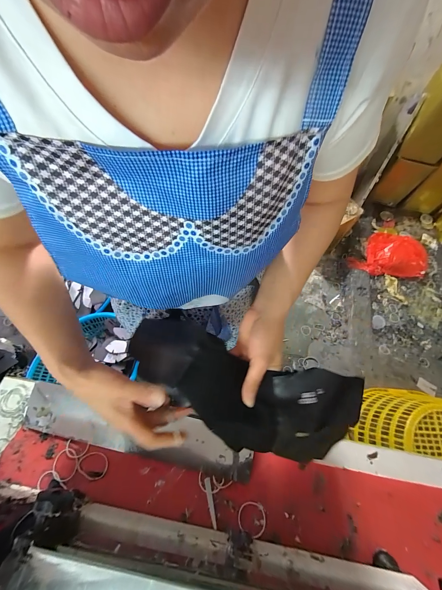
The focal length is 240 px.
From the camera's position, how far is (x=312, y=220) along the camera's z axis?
13.48 inches

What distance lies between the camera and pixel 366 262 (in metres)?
1.42

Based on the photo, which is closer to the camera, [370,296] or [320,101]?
[320,101]

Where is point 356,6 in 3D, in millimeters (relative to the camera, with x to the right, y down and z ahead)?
(84, -177, 146)

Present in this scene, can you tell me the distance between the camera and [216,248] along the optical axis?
232 millimetres

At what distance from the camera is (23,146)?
0.17m

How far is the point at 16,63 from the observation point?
5.38 inches

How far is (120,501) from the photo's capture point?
1.377 ft

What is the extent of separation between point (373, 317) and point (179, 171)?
58.68 inches

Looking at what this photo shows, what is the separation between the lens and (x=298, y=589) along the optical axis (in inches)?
11.79

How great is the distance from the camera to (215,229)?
0.21 meters

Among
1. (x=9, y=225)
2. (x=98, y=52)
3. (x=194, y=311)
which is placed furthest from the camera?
(x=194, y=311)

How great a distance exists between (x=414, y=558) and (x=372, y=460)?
0.14 meters

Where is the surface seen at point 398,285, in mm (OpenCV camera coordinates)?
(1069, -56, 1436)

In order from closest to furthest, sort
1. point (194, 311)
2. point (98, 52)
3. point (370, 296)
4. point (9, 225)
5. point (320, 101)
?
point (98, 52)
point (320, 101)
point (9, 225)
point (194, 311)
point (370, 296)

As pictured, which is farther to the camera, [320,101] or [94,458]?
[94,458]

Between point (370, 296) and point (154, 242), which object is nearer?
point (154, 242)

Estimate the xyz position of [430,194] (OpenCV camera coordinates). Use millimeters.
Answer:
(1359, -653, 1543)

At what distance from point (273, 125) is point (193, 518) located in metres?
0.57

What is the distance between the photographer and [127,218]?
0.20 meters

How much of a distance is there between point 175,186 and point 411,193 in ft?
6.44

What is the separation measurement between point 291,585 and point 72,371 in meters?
0.38

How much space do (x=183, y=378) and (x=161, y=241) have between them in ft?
0.56
